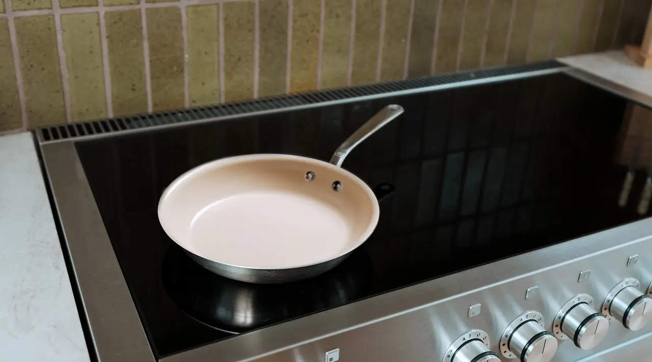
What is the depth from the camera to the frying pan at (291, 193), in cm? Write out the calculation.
Edge pixels: (167, 187), (404, 112)
Real size across the line of sight: about 27.8 cm
Apparent size = sqrt((404 - 167)^2 + (187 - 112)^2) = 249 px
Focal length: about 630 px
Distance from the camera = focal length * real size / apparent size = 630 * 27.8 / 249 = 70.3 cm
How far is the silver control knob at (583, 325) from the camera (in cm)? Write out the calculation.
Edge pixels: (564, 304), (594, 346)
Real size across the line of sight: about 5.5 cm
Apparent size = sqrt((594 - 564)^2 + (346 - 304)^2) = 52 px
Distance from the camera = focal length * real size / apparent size = 630 * 5.5 / 52 = 66.6 cm
